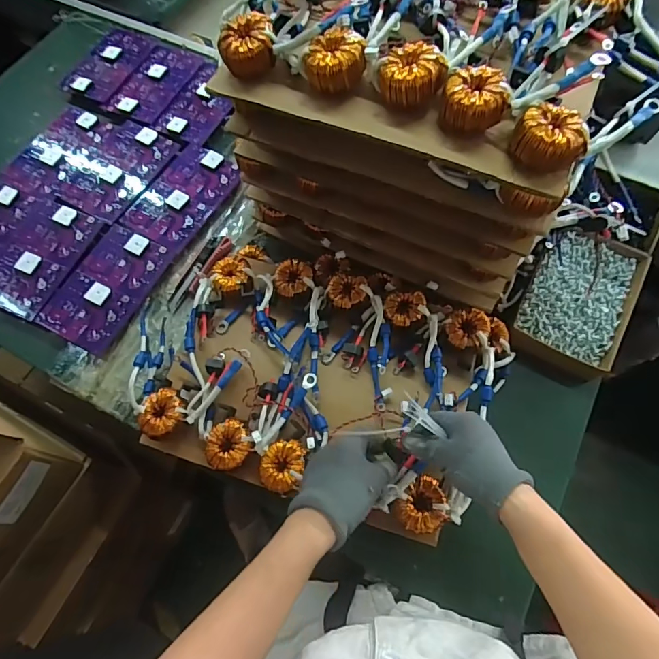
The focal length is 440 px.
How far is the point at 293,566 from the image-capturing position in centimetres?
37.8

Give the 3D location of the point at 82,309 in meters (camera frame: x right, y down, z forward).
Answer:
(-0.386, -0.031, 0.684)

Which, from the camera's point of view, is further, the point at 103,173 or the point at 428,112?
the point at 103,173

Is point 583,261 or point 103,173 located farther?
point 103,173

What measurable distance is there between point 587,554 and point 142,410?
1.634ft

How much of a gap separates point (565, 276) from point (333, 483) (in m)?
0.48

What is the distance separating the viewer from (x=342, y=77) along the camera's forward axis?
44.4 cm

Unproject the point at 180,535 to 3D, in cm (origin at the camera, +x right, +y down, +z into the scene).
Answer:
(-40.1, 55.2, 117.6)

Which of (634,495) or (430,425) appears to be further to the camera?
(634,495)

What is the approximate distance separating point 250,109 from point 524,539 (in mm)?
539

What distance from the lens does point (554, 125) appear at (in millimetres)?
401

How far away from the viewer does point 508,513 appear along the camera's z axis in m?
0.38

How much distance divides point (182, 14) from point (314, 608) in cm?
122.3

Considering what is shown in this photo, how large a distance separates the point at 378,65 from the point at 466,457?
390 millimetres

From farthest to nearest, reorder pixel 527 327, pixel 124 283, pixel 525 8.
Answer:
pixel 124 283, pixel 527 327, pixel 525 8

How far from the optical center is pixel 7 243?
73.7cm

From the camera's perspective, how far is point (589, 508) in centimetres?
142.4

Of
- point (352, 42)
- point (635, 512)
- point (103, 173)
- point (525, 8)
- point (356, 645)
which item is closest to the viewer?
point (356, 645)

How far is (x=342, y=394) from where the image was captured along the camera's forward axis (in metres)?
0.59

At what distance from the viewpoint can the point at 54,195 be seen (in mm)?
771

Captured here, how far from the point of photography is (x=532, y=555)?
1.217ft

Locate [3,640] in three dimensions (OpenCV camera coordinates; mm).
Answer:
(-564, 537, 758)

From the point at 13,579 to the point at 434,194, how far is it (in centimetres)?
85.2
